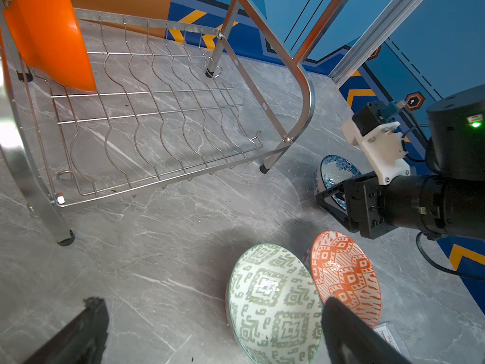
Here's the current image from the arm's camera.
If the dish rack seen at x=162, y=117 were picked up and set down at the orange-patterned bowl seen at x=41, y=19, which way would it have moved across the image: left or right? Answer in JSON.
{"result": "left"}
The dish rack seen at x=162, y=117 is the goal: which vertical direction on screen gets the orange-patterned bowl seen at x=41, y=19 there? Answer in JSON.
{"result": "down"}
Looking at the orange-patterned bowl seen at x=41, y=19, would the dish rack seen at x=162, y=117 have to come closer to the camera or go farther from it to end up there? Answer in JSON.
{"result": "closer"}
